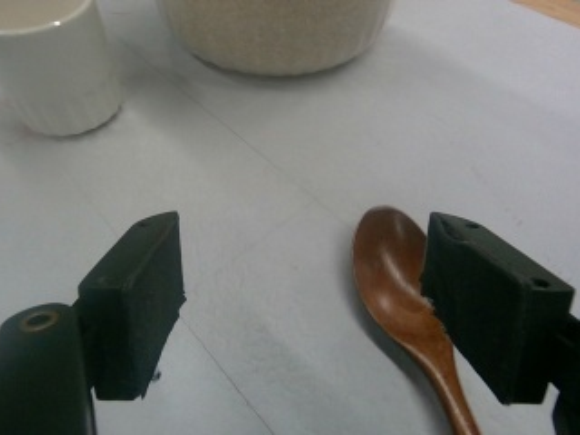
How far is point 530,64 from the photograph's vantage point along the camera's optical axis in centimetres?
30.3

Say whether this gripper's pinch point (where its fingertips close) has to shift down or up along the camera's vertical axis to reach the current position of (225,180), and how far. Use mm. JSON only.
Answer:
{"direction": "up", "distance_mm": 27}

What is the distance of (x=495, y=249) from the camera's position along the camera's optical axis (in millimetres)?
82

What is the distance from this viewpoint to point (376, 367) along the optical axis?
0.16 m

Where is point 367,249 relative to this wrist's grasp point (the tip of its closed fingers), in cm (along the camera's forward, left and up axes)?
(6.7, -3.2, -0.8)

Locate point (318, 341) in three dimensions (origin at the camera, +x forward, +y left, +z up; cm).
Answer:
(16.9, -1.2, -5.3)

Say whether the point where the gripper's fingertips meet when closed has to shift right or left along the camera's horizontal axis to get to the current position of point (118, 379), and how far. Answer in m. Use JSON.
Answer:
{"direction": "left", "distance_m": 0.034}

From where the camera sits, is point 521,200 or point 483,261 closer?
point 483,261

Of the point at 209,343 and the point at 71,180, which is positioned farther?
the point at 71,180

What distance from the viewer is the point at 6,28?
20.6 cm

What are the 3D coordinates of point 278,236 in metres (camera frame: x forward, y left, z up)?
(0.198, 0.006, -0.010)

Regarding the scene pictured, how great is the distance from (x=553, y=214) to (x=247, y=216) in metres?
0.16

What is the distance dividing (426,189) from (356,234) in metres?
0.06

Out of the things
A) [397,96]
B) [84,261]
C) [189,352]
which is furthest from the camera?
[397,96]

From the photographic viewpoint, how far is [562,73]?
0.976 feet

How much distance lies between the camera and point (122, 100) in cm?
24.7

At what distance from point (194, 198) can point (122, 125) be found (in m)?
0.08

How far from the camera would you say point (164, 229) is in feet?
0.29

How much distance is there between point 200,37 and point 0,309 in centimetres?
18.6

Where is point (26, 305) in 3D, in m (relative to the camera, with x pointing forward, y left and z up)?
(0.168, 0.118, -0.039)

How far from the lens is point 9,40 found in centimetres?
17.5

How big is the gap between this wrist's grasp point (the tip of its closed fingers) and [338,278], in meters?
0.08

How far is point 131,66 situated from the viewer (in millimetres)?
276

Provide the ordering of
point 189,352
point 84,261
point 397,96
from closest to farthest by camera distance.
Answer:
point 189,352 < point 84,261 < point 397,96

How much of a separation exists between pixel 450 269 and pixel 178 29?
0.24 meters

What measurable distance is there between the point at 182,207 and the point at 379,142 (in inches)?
4.91
